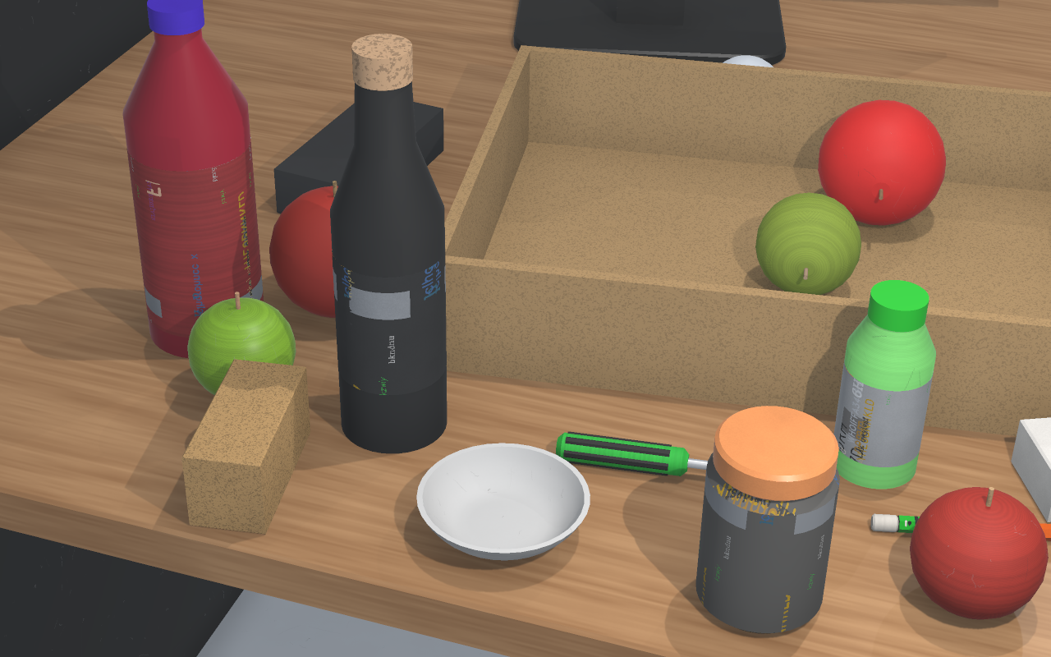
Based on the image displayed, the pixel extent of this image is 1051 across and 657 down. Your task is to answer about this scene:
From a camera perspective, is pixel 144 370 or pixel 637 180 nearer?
pixel 144 370

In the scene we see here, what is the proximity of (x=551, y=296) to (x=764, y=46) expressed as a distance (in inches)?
19.37

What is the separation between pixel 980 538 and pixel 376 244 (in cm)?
33.1

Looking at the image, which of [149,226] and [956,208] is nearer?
[149,226]

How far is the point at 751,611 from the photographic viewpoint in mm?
839

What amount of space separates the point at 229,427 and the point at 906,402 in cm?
35.4

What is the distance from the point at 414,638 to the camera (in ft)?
5.862

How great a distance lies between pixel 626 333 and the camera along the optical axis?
3.276 feet

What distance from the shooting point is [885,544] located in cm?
91.1

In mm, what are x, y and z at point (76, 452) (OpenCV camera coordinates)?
(-247, 69, 964)

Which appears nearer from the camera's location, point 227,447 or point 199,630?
point 227,447

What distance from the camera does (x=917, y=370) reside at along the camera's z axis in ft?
2.980

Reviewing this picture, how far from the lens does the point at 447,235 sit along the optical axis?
102.0 cm

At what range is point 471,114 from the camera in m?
1.316

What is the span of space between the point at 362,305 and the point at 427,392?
2.70 inches

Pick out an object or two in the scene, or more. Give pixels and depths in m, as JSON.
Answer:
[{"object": "jar", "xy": [768, 519], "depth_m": 0.806}, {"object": "screwdriver", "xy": [626, 454], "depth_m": 0.949}]

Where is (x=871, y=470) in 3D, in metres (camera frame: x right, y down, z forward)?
(0.187, 0.076, 0.942)

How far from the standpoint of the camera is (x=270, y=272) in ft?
3.689
